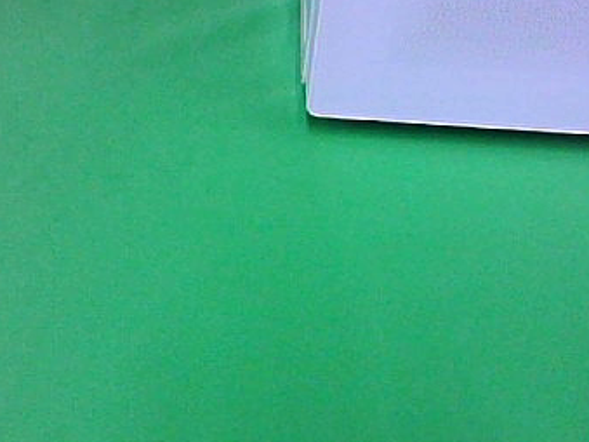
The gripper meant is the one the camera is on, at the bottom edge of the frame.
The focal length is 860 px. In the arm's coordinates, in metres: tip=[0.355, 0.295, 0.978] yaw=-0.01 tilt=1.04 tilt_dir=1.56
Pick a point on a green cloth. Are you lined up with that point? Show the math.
Green cloth: at (263, 366)
Going straight down, the gripper lands: below the picture
Offset right in the picture ≈ 0.004 m
Offset up in the picture ≈ 0.141 m
Picture right, in the arm's axes = (cos(yaw), sin(yaw)) = (cos(-0.01), sin(-0.01)) = (1.000, -0.010)
Picture up, in the arm's axes = (-sin(yaw), cos(yaw)) = (0.010, 1.000)
Move = offset right × picture right + offset up × picture up = 0.004 × (1.000, -0.010) + 0.141 × (0.010, 1.000) = (0.005, 0.141) m
Target = tip + move = (0.355, 0.295) + (0.005, 0.141) = (0.360, 0.436) m
Distance to move = √(0.005² + 0.141²) = 0.141 m
Lined up (within 0.02 m)? 0.141 ≥ 0.02, so no
